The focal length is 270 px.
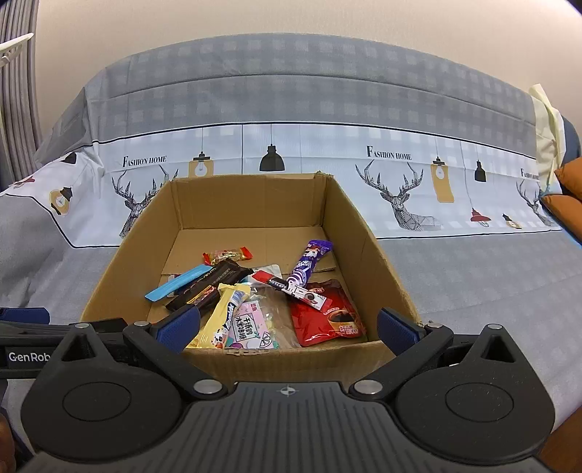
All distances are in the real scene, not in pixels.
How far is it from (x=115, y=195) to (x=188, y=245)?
1.038ft

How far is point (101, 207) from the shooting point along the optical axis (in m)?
0.555

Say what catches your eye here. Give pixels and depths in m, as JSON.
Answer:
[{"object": "open cardboard box", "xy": [251, 204], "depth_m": 0.465}, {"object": "black bar", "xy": [211, 282], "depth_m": 0.330}, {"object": "blue packet", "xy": [178, 283], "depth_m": 0.334}, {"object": "red pouch", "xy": [327, 317], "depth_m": 0.298}, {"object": "purple packet", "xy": [309, 266], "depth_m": 0.364}, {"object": "yellow packet", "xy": [222, 317], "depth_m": 0.256}]

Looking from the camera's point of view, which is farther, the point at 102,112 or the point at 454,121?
the point at 454,121

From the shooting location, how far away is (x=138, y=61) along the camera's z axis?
1.694 feet

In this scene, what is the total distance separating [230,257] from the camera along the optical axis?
396 millimetres

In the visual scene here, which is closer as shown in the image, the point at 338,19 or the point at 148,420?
the point at 148,420

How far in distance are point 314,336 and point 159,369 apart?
0.756 ft

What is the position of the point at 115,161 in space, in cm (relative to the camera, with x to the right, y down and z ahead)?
(-45.2, -21.6, 57.1)

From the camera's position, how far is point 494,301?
0.356 m

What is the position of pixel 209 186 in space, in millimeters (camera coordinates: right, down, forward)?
(-136, -98, 439)

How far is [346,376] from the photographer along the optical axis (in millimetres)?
165

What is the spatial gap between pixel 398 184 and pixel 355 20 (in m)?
0.539

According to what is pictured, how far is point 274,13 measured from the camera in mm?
585

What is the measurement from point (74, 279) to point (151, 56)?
578 millimetres

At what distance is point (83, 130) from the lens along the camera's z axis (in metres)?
0.545

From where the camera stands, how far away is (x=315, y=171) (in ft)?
2.002

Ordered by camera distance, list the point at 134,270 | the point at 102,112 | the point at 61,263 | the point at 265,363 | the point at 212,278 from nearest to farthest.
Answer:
1. the point at 265,363
2. the point at 134,270
3. the point at 212,278
4. the point at 61,263
5. the point at 102,112
